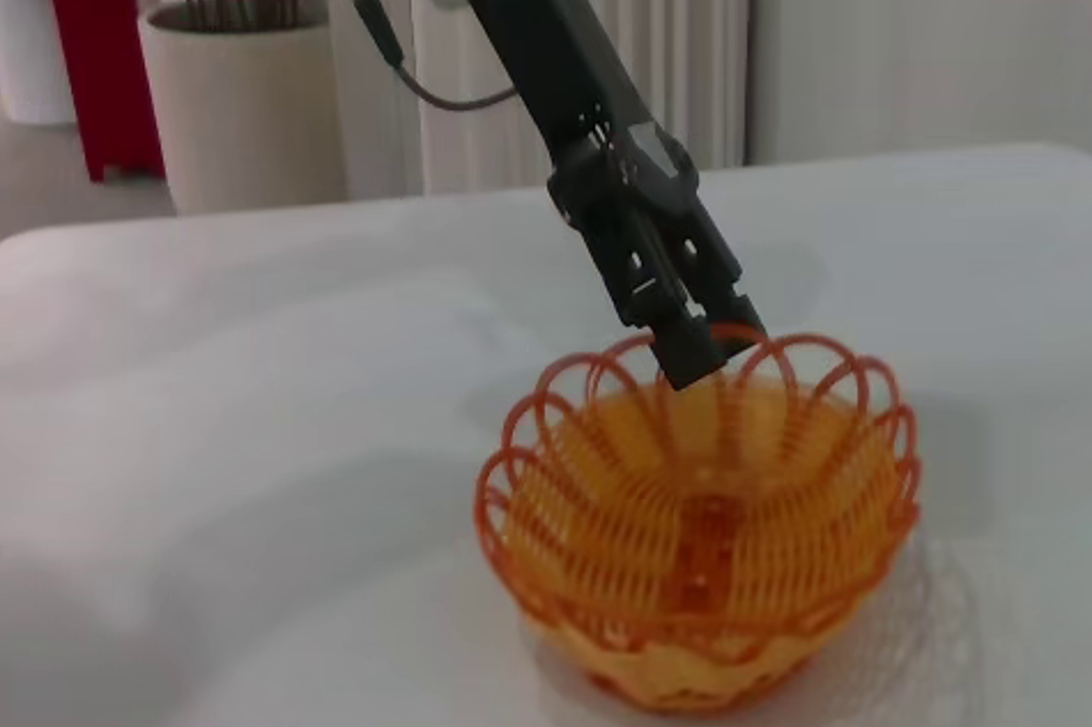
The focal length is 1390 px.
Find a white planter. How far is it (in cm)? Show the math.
Location: (244, 95)
Edge pixels: (155, 113), (333, 94)
Size in pixels = √((333 − 155)² + (113 − 94)²) = 179 px
Physical size ≈ 24.4 cm
Distance = focal length × physical size ÷ size in pixels = 1390 × 24.4 ÷ 179 = 189.5 cm
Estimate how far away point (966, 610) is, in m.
0.403
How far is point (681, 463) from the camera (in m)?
0.451
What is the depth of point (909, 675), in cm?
37.8
